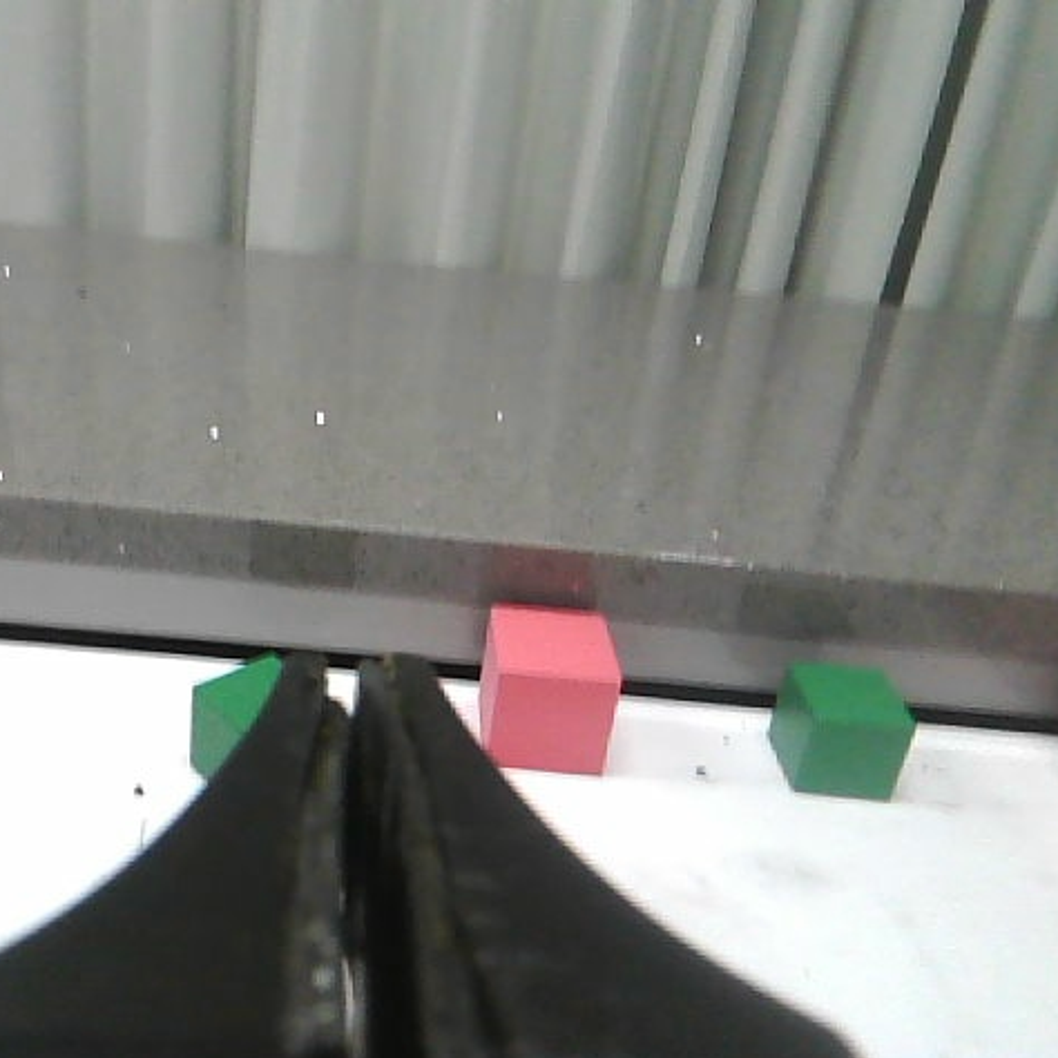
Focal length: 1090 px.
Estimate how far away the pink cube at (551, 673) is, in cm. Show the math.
Real size: about 8.0 cm
Opposite edges: (543, 767), (557, 610)
Apparent size = sqrt((557 - 543)^2 + (767 - 610)^2) = 158 px
Depth = focal length * real size / apparent size = 1090 * 8.0 / 158 = 55.2 cm
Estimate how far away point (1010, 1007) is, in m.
0.443
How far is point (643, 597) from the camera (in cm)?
58.3
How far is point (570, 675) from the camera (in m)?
0.523
